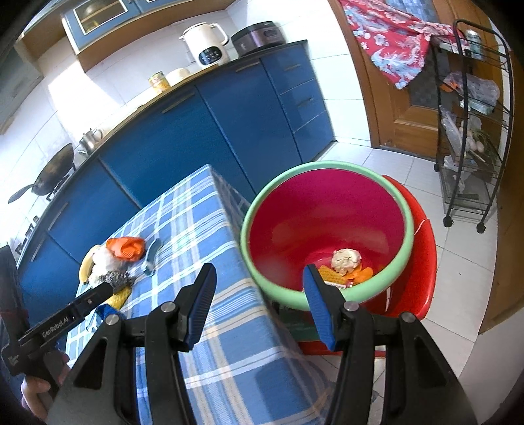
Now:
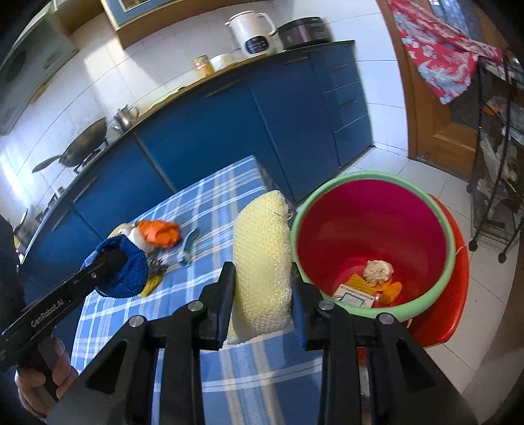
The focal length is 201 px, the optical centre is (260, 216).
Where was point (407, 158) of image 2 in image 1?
[370, 147]
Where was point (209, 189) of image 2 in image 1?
[169, 201]
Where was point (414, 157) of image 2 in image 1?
[377, 146]
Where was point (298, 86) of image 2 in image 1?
[252, 91]
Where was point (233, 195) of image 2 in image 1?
[189, 203]
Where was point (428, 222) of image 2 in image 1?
[383, 201]
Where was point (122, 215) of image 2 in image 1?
[94, 237]
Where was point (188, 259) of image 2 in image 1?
[151, 269]
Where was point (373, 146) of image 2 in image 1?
[335, 141]
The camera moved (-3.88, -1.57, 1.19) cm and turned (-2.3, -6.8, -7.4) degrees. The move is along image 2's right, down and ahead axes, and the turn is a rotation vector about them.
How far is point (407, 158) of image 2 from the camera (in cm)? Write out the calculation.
Same point in image 1: (370, 147)
Lens distortion: too large to triangulate
Depth by eye ≈ 102.2 cm
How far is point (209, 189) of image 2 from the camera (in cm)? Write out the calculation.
Same point in image 1: (169, 201)
Lens distortion: too large to triangulate
Depth by eye ≈ 46.1 cm
